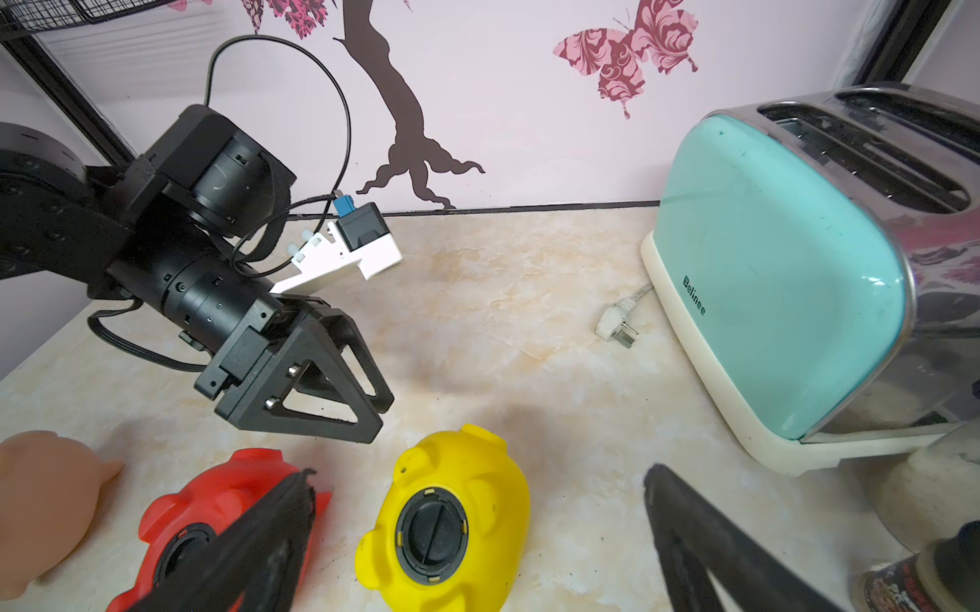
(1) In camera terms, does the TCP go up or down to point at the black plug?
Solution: Down.
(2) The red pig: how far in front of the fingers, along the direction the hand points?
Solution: Approximately 10.2 cm.
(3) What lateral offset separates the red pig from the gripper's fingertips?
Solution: Left 18.7 cm.
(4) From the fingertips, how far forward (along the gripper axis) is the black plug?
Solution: Approximately 6.4 cm.
